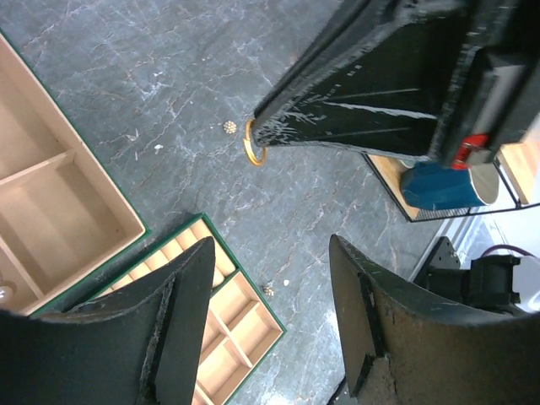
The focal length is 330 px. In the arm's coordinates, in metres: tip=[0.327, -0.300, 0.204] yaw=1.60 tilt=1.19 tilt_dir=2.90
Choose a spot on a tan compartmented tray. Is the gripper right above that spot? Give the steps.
Tan compartmented tray: pixel (66, 218)
Spot straight below the gripper: (158, 263)
Offset right in the picture: about -0.077 m
Offset up in the picture: about 0.033 m
Picture right, in the arm's axes = (cos(yaw), sin(yaw)) = (cos(1.60), sin(1.60)) = (-0.029, 1.000)
Picture up, in the arm's axes = (-sin(yaw), cos(yaw)) = (-1.000, -0.029)
Move = offset right * picture right + offset up * picture up = -0.077 * (-0.029, 1.000) + 0.033 * (-1.000, -0.029) = (-0.031, -0.078) m
New position = tip + move = (0.327, -0.300) + (-0.031, -0.078) = (0.296, -0.378) m
Length of the move = sqrt((-0.031)^2 + (-0.078)^2) = 0.084 m
Lined up (within 0.02 m)? 0.084 >= 0.02, so no
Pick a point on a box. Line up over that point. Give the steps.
Box: pixel (242, 329)
Spot straight below the gripper: (158, 263)
Offset right in the picture: about 0.089 m
Offset up in the picture: about -0.065 m
Picture right, in the arm's axes = (cos(yaw), sin(yaw)) = (cos(1.60), sin(1.60)) = (-0.029, 1.000)
Picture up, in the arm's axes = (-sin(yaw), cos(yaw)) = (-1.000, -0.029)
Move = offset right * picture right + offset up * picture up = 0.089 * (-0.029, 1.000) + (-0.065) * (-1.000, -0.029) = (0.062, 0.091) m
New position = tip + move = (0.327, -0.300) + (0.062, 0.091) = (0.389, -0.209) m
Length of the move = sqrt(0.062^2 + 0.091^2) = 0.110 m
Lined up before the move (within 0.02 m)? 0.110 >= 0.02, so no
